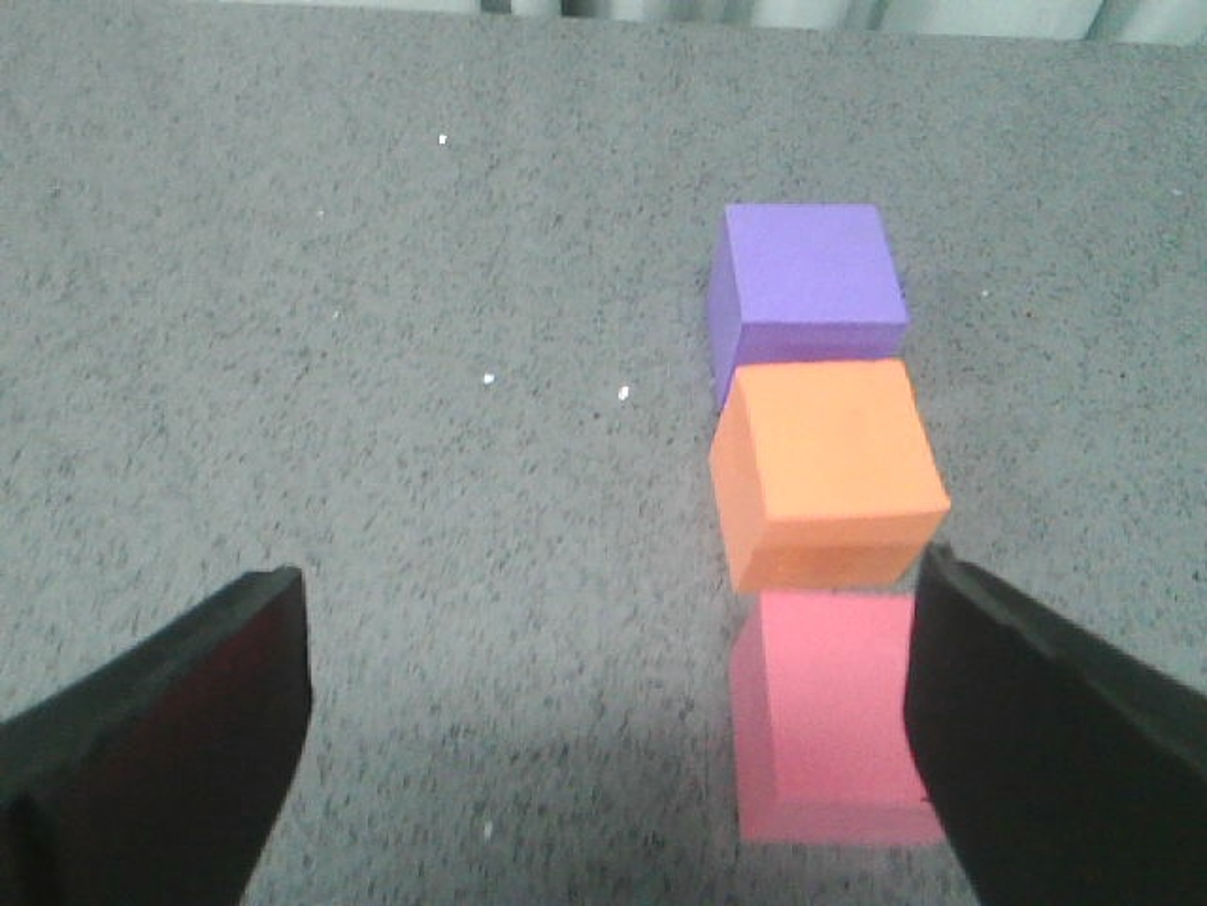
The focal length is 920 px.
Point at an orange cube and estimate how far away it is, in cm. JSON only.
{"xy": [832, 499], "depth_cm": 28.9}
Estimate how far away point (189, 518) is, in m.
0.342
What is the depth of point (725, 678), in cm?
31.7
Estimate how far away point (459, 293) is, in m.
0.409
